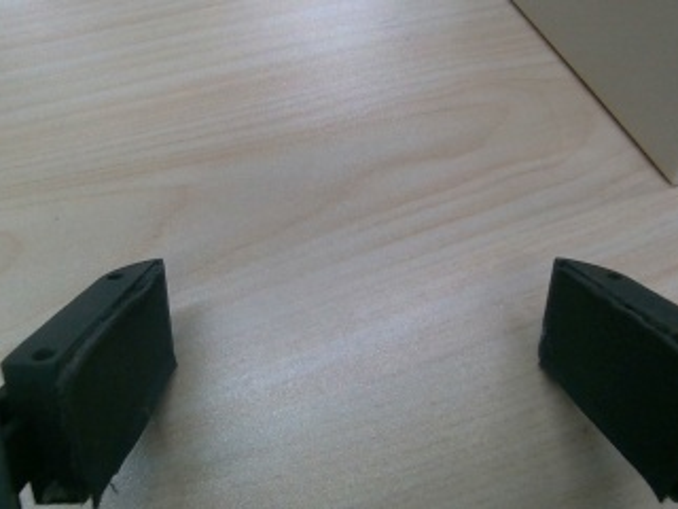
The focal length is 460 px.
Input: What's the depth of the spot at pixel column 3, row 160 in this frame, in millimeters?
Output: 166 millimeters.
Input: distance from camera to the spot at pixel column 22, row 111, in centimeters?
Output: 17.8 centimeters.
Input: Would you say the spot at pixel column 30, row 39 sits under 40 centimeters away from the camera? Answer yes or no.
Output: Yes.
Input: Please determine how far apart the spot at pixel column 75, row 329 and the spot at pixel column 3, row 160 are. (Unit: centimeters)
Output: 13.9 centimeters.
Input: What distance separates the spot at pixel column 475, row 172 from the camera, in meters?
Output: 0.167 meters.
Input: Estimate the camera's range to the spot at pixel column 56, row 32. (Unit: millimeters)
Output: 204 millimeters.
